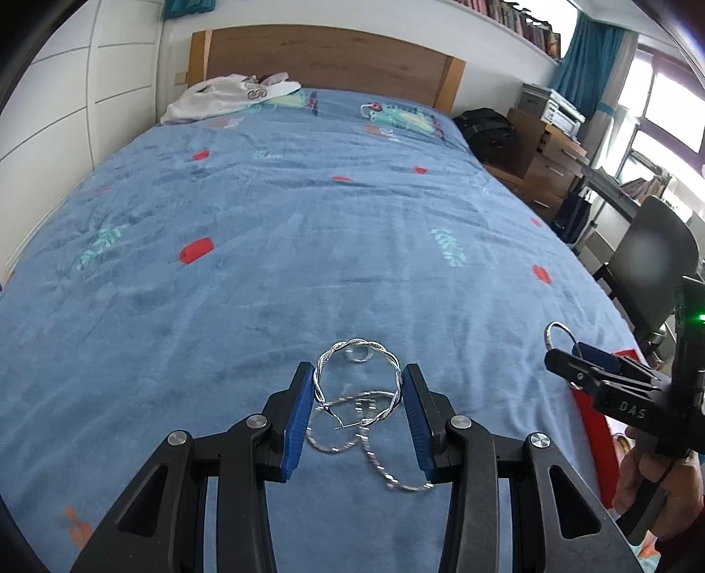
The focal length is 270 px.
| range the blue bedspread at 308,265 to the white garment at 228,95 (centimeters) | 105.2 |
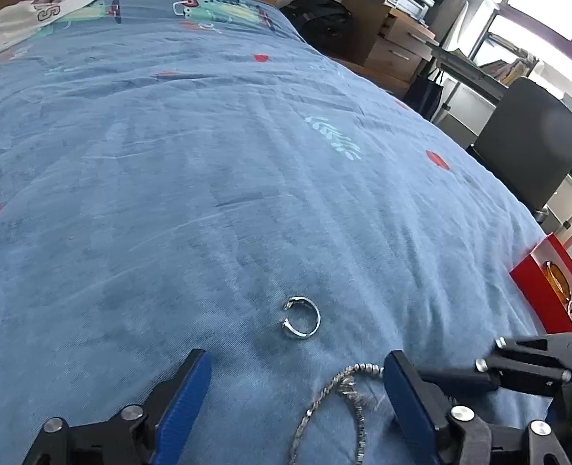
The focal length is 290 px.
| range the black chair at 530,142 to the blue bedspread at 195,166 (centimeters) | 122.8 |
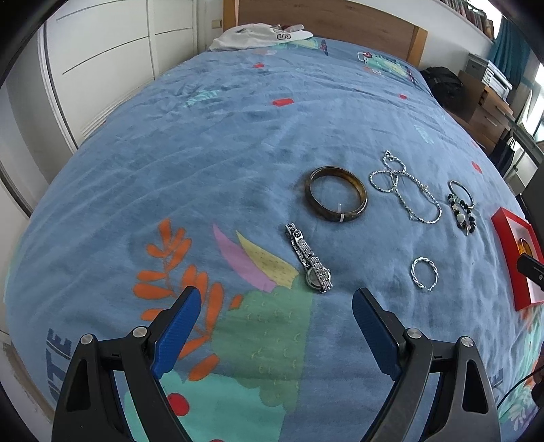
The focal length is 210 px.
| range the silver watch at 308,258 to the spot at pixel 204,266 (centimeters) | 9.7 |
